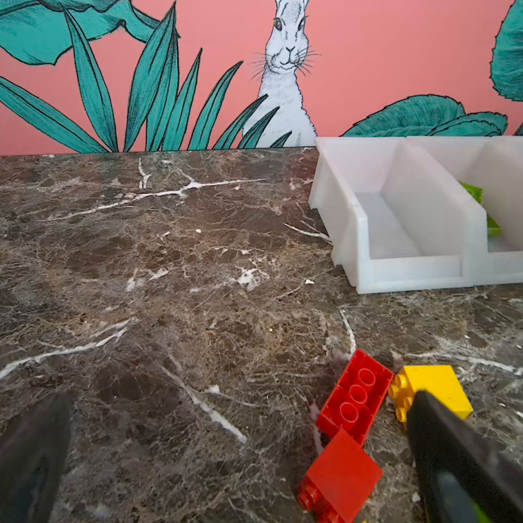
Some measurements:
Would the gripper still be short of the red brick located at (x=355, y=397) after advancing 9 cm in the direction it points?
yes
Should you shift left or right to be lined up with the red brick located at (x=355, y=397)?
right
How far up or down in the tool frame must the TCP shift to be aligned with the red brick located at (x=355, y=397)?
14.8 cm down
